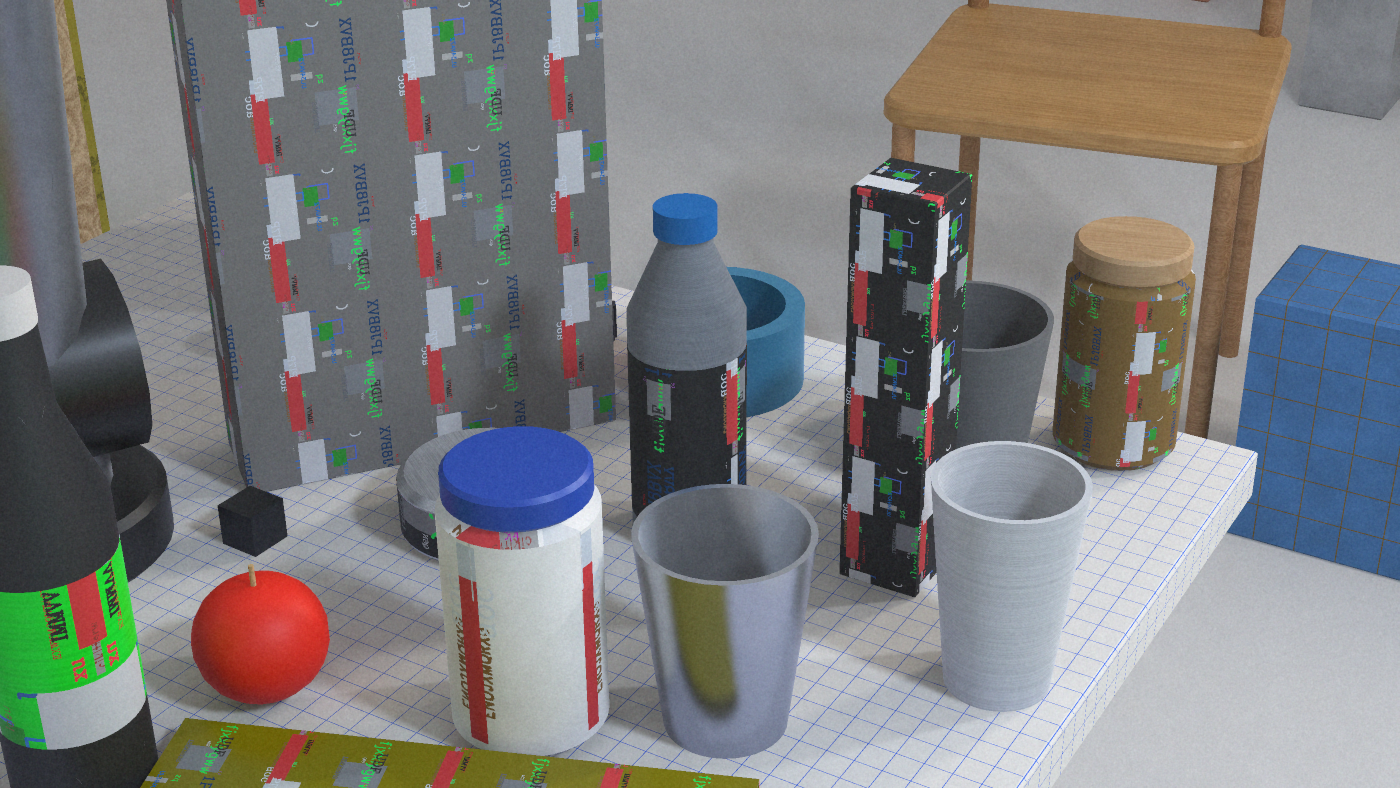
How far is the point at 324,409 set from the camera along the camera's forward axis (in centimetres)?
103.4

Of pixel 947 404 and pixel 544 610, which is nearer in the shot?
pixel 544 610

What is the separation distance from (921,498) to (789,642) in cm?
13.1

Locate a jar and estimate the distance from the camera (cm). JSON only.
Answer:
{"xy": [1124, 342], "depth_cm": 101.2}

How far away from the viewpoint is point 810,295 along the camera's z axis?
2953 millimetres

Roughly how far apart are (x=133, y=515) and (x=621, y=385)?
11.73 inches

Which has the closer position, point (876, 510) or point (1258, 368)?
point (876, 510)

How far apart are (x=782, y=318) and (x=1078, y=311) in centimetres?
17.1

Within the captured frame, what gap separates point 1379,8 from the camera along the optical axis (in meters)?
3.473

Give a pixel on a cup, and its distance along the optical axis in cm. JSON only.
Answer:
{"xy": [1005, 567], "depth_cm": 83.0}

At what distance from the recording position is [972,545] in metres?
0.831

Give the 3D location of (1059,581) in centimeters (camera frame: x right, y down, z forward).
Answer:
(15.2, 7.9, 84.3)

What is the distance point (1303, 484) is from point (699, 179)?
1344 millimetres

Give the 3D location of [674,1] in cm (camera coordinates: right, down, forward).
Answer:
(-5.4, -82.4, 420.0)

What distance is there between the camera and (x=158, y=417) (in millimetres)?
1115

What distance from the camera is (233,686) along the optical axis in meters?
0.861

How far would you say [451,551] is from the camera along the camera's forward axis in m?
0.806

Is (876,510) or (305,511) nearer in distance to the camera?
(876,510)

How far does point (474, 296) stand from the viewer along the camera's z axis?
1038mm
